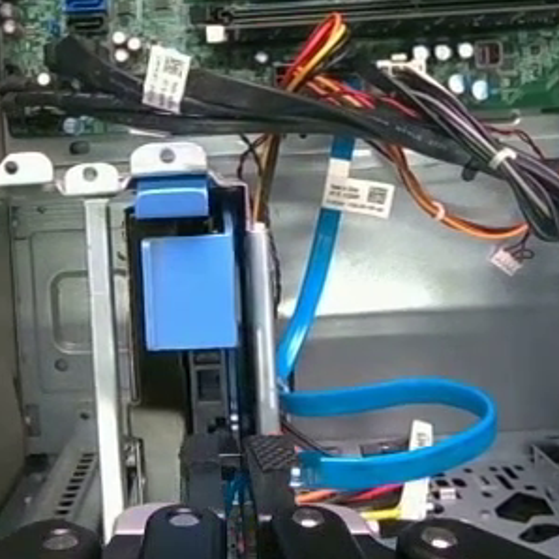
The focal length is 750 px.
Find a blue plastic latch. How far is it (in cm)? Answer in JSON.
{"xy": [192, 278], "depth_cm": 17.1}
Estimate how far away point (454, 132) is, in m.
0.25
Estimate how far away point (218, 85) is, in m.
0.24
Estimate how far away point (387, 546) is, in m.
0.11
